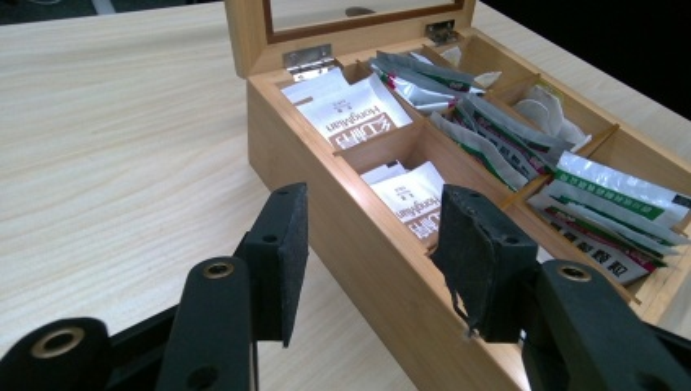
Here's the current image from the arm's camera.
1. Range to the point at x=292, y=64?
9.0 inches.
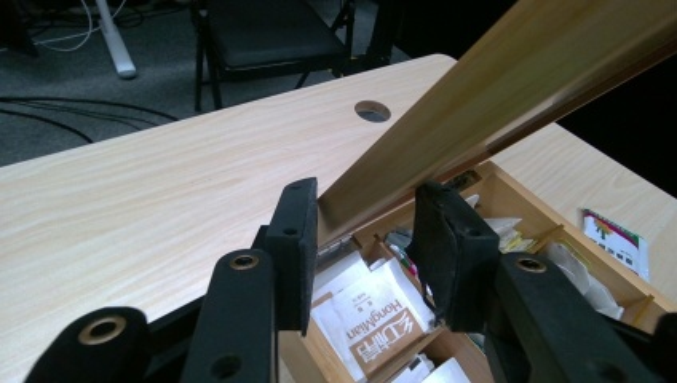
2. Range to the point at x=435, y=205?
3.5 inches.
